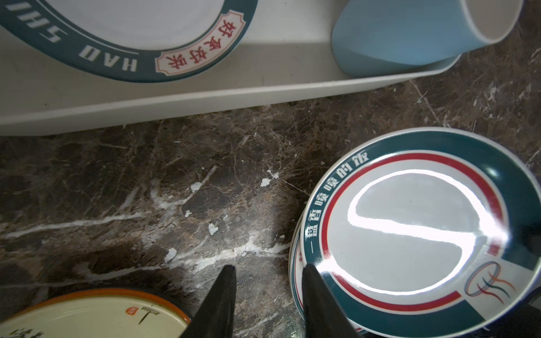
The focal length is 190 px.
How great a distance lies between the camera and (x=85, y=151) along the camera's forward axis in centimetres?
13.8

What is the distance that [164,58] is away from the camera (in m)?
0.138

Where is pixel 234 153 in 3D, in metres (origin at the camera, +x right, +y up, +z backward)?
(-0.031, 0.013, -0.174)

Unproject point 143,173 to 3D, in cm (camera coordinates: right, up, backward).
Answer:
(-9.9, -0.4, -15.1)

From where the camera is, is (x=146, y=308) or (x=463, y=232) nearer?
(x=146, y=308)

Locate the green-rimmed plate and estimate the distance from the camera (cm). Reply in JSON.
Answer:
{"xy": [410, 228], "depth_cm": 17.7}

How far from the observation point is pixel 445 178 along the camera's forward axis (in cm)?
15.9

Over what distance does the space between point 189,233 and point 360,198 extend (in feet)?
0.508

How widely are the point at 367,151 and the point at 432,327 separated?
0.529ft

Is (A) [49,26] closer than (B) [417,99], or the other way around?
(A) [49,26]

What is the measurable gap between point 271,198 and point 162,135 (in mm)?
109

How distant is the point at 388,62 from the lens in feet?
0.497

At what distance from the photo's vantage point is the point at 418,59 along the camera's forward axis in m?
0.137

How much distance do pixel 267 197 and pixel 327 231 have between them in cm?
6.4

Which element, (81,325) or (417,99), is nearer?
(81,325)

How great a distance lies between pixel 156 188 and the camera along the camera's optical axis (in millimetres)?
155

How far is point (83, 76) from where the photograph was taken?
0.431 ft

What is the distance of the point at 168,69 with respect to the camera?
0.135 metres
